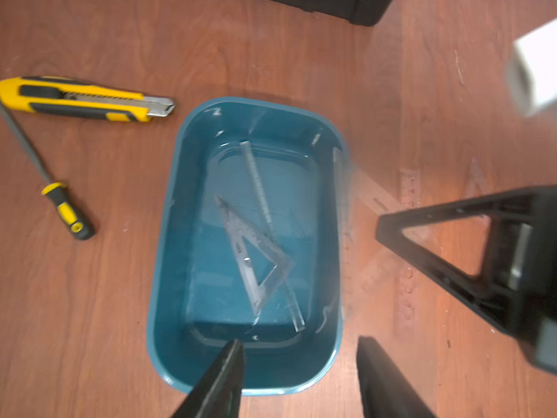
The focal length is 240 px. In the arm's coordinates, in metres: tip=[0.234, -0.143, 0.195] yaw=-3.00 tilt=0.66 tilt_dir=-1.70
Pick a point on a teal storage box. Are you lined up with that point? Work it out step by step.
Teal storage box: at (166, 250)
Where the gripper would land if it went straight down: (271, 281)
Error right in the picture ≈ -0.096 m
Error up in the picture ≈ 0.033 m
Picture right, in the arm's axes = (cos(yaw), sin(yaw)) = (cos(-3.00), sin(-3.00)) = (-0.990, -0.141)
Picture up, in the arm's axes = (-sin(yaw), cos(yaw)) = (0.141, -0.990)
Move = error right * picture right + error up * picture up = -0.096 * (-0.990, -0.141) + 0.033 * (0.141, -0.990) = (0.100, -0.019) m
Goal = tip + move = (0.234, -0.143) + (0.100, -0.019) = (0.334, -0.162) m
Length of the move = sqrt(0.100^2 + (-0.019)^2) = 0.102 m
Lined up (within 0.02 m)? 0.102 >= 0.02, so no
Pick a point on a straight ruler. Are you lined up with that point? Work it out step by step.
Straight ruler: at (258, 183)
Where the gripper would land if it went straight down: (271, 281)
Error right in the picture ≈ -0.018 m
Error up in the picture ≈ 0.107 m
Picture right, in the arm's axes = (cos(yaw), sin(yaw)) = (cos(-3.00), sin(-3.00)) = (-0.990, -0.141)
Picture up, in the arm's axes = (-sin(yaw), cos(yaw)) = (0.141, -0.990)
Move = error right * picture right + error up * picture up = -0.018 * (-0.990, -0.141) + 0.107 * (0.141, -0.990) = (0.033, -0.103) m
Goal = tip + move = (0.234, -0.143) + (0.033, -0.103) = (0.267, -0.246) m
Length of the move = sqrt(0.033^2 + (-0.103)^2) = 0.108 m
Lined up (within 0.02 m)? 0.108 >= 0.02, so no
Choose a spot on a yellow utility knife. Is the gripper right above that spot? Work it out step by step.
Yellow utility knife: at (78, 100)
Where the gripper would land if it went straight down: (271, 281)
Error right in the picture ≈ -0.210 m
Error up in the picture ≈ 0.180 m
Picture right, in the arm's axes = (cos(yaw), sin(yaw)) = (cos(-3.00), sin(-3.00)) = (-0.990, -0.141)
Picture up, in the arm's axes = (-sin(yaw), cos(yaw)) = (0.141, -0.990)
Move = error right * picture right + error up * picture up = -0.210 * (-0.990, -0.141) + 0.180 * (0.141, -0.990) = (0.233, -0.149) m
Goal = tip + move = (0.234, -0.143) + (0.233, -0.149) = (0.467, -0.292) m
Length of the move = sqrt(0.233^2 + (-0.149)^2) = 0.277 m
Lined up (within 0.02 m)? 0.277 >= 0.02, so no
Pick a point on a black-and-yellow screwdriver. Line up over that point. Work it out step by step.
Black-and-yellow screwdriver: at (65, 209)
Where the gripper would land if it went straight down: (271, 281)
Error right in the picture ≈ -0.207 m
Error up in the picture ≈ 0.071 m
Picture right, in the arm's axes = (cos(yaw), sin(yaw)) = (cos(-3.00), sin(-3.00)) = (-0.990, -0.141)
Picture up, in the arm's axes = (-sin(yaw), cos(yaw)) = (0.141, -0.990)
Move = error right * picture right + error up * picture up = -0.207 * (-0.990, -0.141) + 0.071 * (0.141, -0.990) = (0.215, -0.041) m
Goal = tip + move = (0.234, -0.143) + (0.215, -0.041) = (0.449, -0.184) m
Length of the move = sqrt(0.215^2 + (-0.041)^2) = 0.219 m
Lined up to begin with (within 0.02 m)? 0.219 >= 0.02, so no
